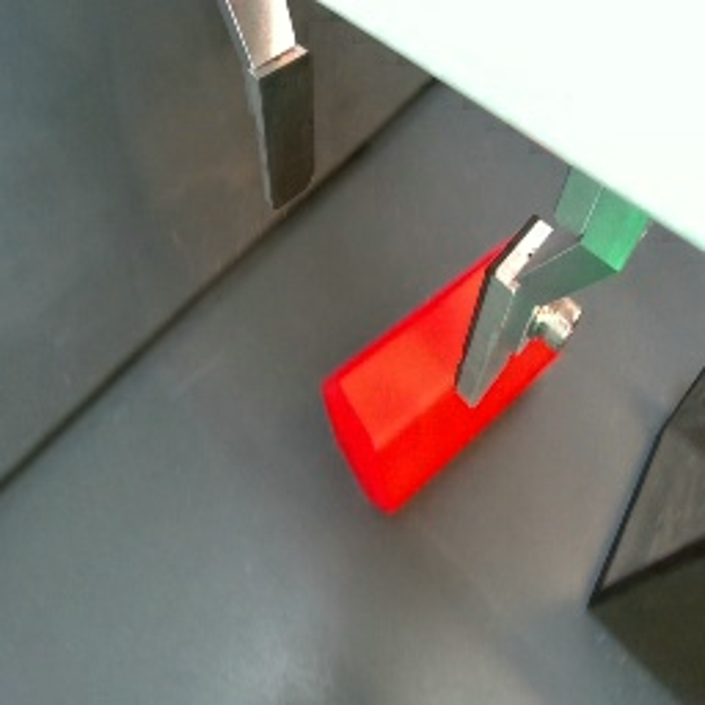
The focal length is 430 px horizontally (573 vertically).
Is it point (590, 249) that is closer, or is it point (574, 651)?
point (590, 249)

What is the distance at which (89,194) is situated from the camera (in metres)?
0.199

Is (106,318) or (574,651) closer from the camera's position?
(574,651)

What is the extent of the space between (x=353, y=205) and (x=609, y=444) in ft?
0.553

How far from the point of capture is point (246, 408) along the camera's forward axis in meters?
0.209

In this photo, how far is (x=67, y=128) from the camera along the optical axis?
0.192m

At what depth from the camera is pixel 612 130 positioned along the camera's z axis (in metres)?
0.062

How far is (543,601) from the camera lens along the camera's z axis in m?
0.173

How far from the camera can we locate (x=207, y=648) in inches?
6.56

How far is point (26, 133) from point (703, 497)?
1.030 ft

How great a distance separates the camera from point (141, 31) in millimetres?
206

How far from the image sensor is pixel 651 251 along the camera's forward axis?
0.817ft

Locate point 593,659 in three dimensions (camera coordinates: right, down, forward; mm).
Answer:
(96, 88, 164)

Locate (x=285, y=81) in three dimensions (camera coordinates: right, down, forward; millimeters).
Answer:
(-20, -71, 149)

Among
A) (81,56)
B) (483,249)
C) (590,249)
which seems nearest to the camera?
(590,249)

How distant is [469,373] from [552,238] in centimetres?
3.8

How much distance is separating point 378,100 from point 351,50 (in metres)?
0.029

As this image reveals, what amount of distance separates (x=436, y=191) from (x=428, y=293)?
2.46 inches

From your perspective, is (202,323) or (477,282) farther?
(202,323)

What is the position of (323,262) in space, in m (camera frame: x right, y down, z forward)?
(-0.012, -0.040, 0.247)

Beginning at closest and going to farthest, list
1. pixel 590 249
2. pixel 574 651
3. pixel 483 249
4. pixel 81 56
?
pixel 590 249 < pixel 574 651 < pixel 81 56 < pixel 483 249

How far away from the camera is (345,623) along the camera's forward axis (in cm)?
17.0

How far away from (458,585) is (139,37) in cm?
23.7
